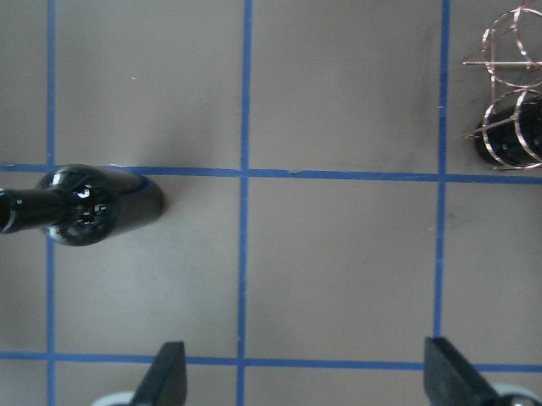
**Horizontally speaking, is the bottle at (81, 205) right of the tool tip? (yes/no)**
No

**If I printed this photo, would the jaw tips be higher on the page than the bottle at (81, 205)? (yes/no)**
No.

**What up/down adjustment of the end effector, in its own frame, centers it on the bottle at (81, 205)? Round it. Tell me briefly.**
You need 4 centimeters up.

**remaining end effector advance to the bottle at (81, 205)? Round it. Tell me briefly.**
About 16 centimeters, forward only.

